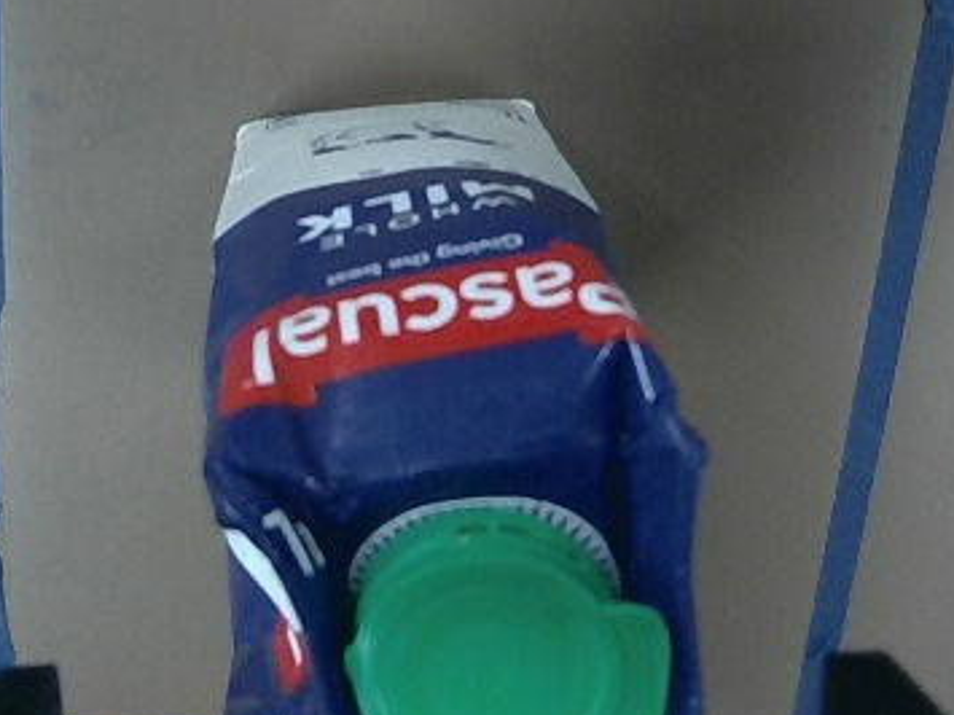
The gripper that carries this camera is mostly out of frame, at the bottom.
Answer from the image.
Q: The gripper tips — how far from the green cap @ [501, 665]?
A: Around 25 millimetres, I'd say.
